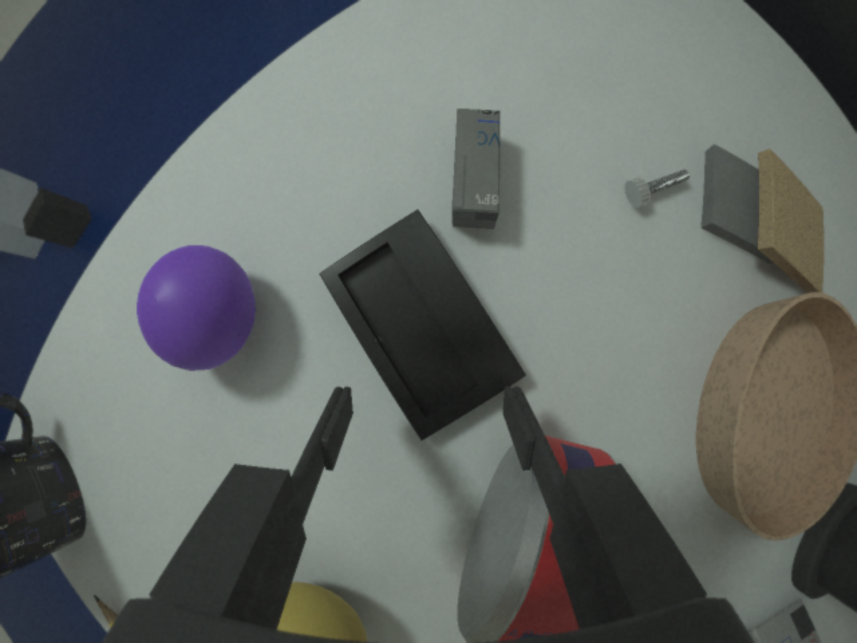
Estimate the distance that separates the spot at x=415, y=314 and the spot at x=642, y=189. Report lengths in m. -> 0.122
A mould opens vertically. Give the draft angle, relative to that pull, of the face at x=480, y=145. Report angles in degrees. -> 90
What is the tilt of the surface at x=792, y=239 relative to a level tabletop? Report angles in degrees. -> 14
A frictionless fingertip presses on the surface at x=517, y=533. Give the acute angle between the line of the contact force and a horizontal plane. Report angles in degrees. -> 1
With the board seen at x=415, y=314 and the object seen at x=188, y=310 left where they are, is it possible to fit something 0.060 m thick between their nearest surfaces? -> No.
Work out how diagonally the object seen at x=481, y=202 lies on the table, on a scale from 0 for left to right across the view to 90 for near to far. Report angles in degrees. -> 86
